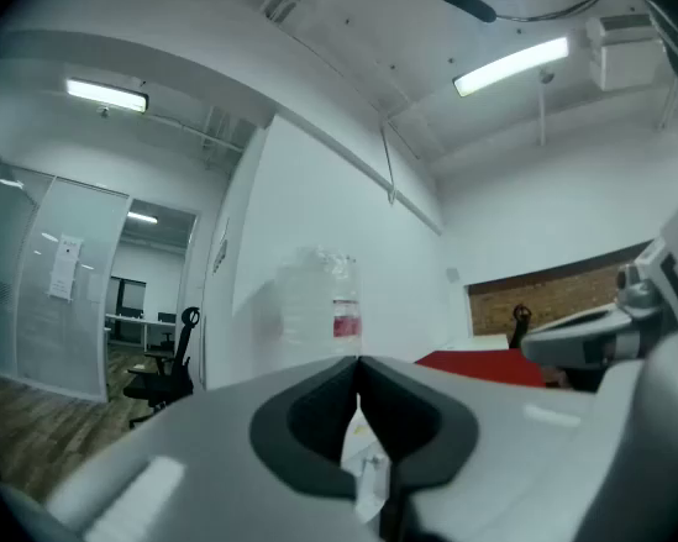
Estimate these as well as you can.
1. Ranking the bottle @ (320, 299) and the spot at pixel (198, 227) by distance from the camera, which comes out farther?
spot at pixel (198, 227)
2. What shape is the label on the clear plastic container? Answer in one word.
Rectangular
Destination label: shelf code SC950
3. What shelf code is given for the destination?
SC950
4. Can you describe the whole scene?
A grey gripper with dark jaws fills the bottom of the view, and a clear plastic container with a red and white label stands behind it against a white wall. On the left, a glass partition and an open doorway lead to another room with a desk, and a black office chair stands nearby. On the right there is a red surface and part of some pale grey equipment, with bright lights on the ceiling above.
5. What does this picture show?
A wide-angle view from a robot gripper in a white-walled office, with a clear plastic container standing beyond its dark jaws.
